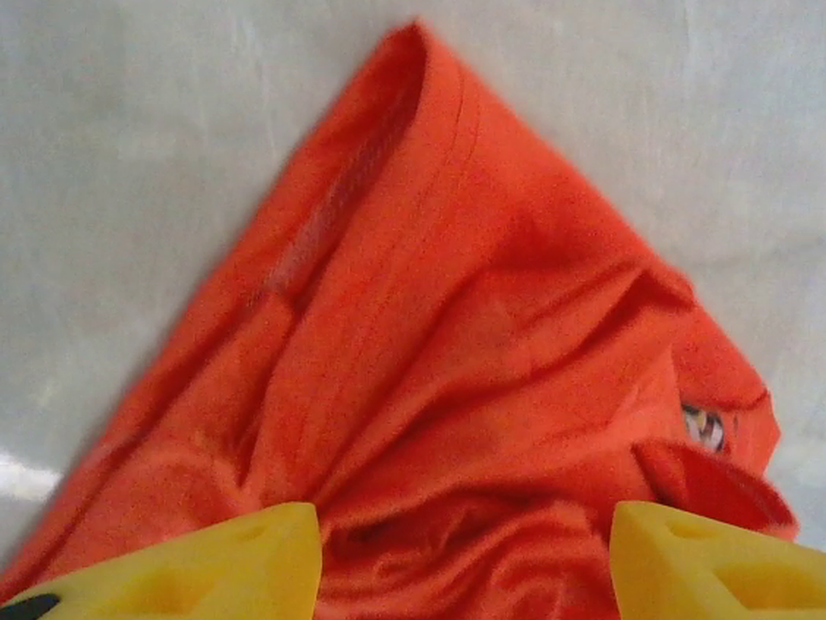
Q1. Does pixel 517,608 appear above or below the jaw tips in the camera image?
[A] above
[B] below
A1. B

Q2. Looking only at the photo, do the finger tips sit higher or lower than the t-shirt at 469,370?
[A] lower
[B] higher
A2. A

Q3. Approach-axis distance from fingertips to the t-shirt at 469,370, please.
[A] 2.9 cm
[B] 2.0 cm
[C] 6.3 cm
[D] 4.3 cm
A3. C

